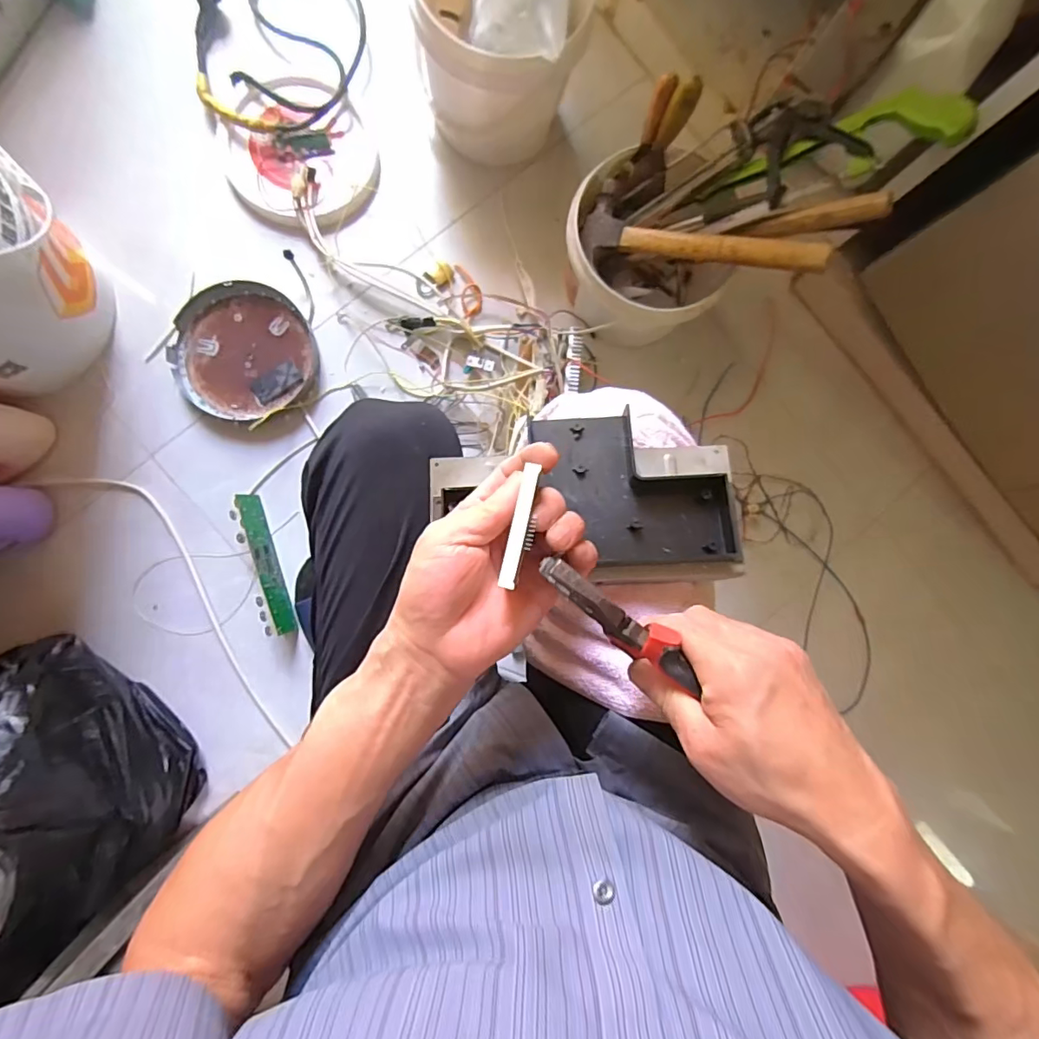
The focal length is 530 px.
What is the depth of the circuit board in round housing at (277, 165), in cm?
79.1
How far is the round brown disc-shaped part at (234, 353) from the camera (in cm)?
78.6
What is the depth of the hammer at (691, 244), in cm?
66.4
